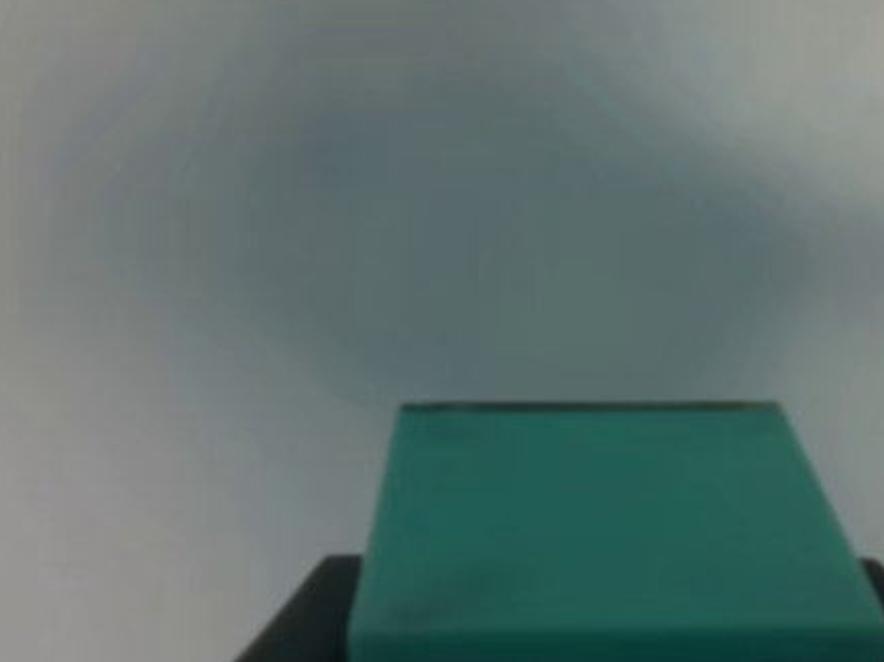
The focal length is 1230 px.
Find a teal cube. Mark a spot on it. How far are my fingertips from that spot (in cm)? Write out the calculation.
Where the fingertips would meet: at (605, 606), depth ≈ 12.4 cm
Teal cube: at (622, 597), depth ≈ 9.9 cm
Ahead = object depth − fingertip depth = 9.9 − 12.4 = -2.5 cm
Right of the fingertips ≈ 0.1 cm
Down from the fingertips ≈ -0.7 cm
Total distance = √(ahead² + right² + down²) = √((-2.5)² + 0.1² + (-0.7)²) = 2.6 cm
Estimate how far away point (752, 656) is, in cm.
9.7
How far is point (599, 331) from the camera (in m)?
0.17
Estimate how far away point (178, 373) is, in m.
0.17
